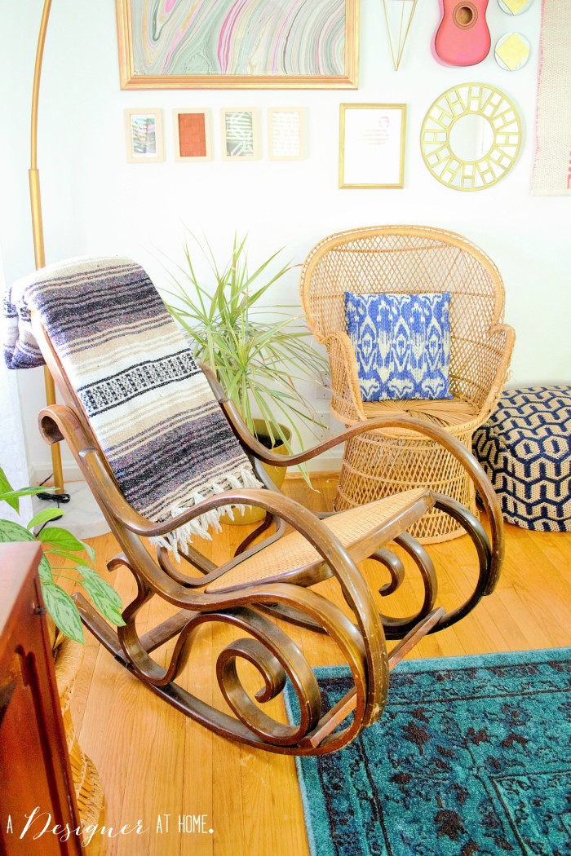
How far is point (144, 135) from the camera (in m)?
2.717
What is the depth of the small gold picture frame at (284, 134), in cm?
275.4
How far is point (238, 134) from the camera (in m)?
2.748
